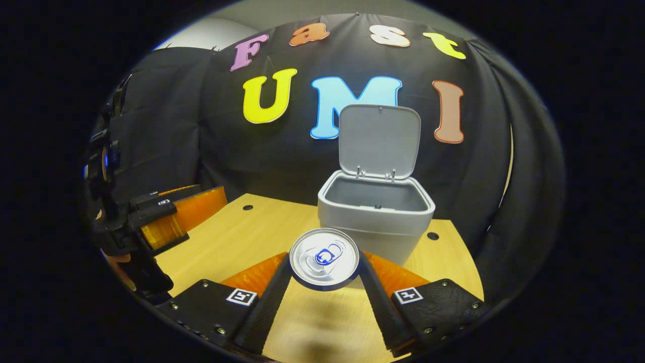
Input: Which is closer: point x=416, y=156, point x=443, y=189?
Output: It's point x=416, y=156.
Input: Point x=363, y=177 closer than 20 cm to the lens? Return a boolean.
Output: False
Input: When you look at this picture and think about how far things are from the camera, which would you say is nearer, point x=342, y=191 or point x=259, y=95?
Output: Point x=342, y=191 is nearer.
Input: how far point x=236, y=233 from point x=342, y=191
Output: Looks like 43.5 cm.
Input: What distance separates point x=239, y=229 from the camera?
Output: It's 54.4 cm away.
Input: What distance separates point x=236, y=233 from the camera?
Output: Estimated at 52.0 cm.
